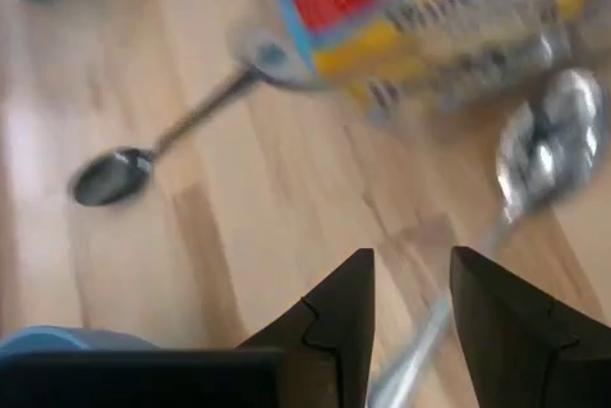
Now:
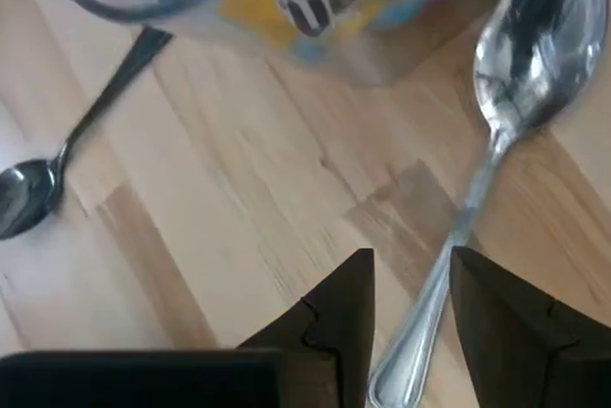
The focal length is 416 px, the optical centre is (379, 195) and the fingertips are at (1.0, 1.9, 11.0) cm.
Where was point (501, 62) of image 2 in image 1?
[521, 150]
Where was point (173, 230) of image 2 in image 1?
[230, 229]
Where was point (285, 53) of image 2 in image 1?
[357, 113]
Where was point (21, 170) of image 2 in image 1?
[124, 155]
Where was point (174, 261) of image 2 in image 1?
[224, 254]
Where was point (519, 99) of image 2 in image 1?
[530, 181]
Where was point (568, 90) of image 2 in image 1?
[569, 181]
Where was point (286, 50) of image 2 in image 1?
[359, 112]
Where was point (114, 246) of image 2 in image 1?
[178, 231]
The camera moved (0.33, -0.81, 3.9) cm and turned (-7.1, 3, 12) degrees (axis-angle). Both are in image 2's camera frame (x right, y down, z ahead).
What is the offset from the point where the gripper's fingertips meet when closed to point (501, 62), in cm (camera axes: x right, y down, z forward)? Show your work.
Match in image 1: (521, 150)
Lens distortion: small
With the camera's turn undone = (521, 150) rotated by (7.1, -3, -12) degrees = (483, 72)
Disparity in x = 483 − 501 = -18 px
Pixels from centre = 483 − 379 = 104 px
Depth = (focal length × move right − pixels from centre × move ahead) / disparity = (416 × 0.33 − 104 × 3.9) / (-18) = (137.28 − 405.6) / (-18) = -268.32 / (-18) = 14.9 cm
Right of the camera = (x − centre x) × depth / focal length = (501 − 379) × 14.9 / 416 = 4.4 cm
Down from the camera = (y − centre y) × depth / focal length = (62 − 195) × 14.9 / 416 = -4.8 cm
From the fingertips = (right, down, depth) − fingertips = (4.4, -4.8, 14.9) − (1.0, 1.9, 11.0) = (3.4, -6.7, 3.9) cm
Would closing now pinch that exact spot? no
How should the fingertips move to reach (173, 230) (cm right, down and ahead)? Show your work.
Match in image 1: (230, 229)
Lens distortion: small
With the camera's turn undone = (230, 229) rotated by (7.1, -3, -12) degrees = (211, 211)
Disparity in x = 211 − 173 = 38 px
Pixels from centre = 211 − 379 = -168 px
Depth = (focal length × move right − pixels from centre × move ahead) / disparity = (416 × 0.33 − (-168) × 3.9) / 38 = (137.28 − (-655.2)) / 38 = 792.48 / 38 = 20.9 cm
Right of the camera = (x − centre x) × depth / focal length = (173 − 379) × 20.9 / 416 = -10.3 cm
Down from the camera = (y − centre y) × depth / focal length = (230 − 195) × 20.9 / 416 = 1.8 cm
From the fingertips = (right, down, depth) − fingertips = (-10.3, 1.8, 20.9) − (1.0, 1.9, 11.0) = (-11.3, -0.1, 9.9) cm
Would closing now pinch that exact spot? no
